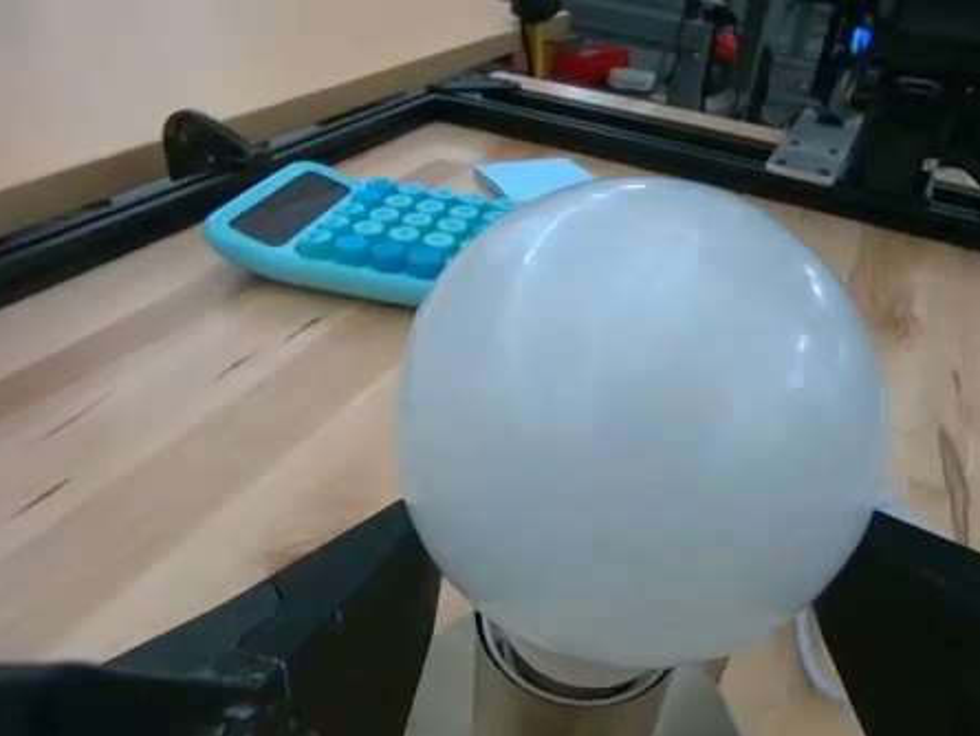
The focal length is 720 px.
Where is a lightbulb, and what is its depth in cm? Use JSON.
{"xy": [644, 419], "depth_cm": 7.1}
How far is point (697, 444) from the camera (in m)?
0.071
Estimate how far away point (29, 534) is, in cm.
23.2
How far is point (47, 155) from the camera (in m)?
0.452
